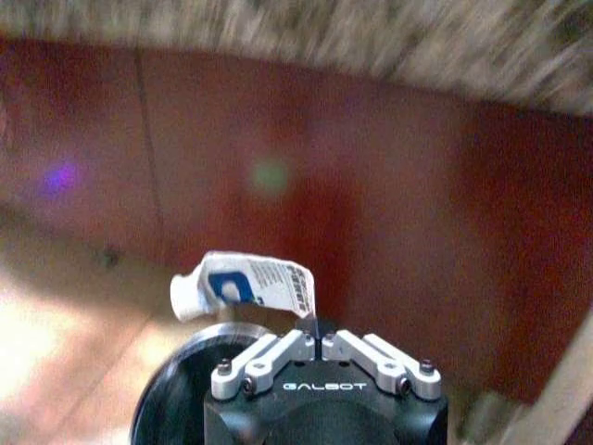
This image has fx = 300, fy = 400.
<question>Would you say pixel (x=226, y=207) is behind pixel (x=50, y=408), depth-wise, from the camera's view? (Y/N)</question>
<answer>N.</answer>
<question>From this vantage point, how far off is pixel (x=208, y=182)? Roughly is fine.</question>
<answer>About 59 cm.</answer>
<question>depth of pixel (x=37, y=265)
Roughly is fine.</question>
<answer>About 100 cm.</answer>
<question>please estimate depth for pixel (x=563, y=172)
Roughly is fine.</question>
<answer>About 39 cm.</answer>
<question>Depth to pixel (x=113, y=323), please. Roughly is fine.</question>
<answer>About 87 cm.</answer>
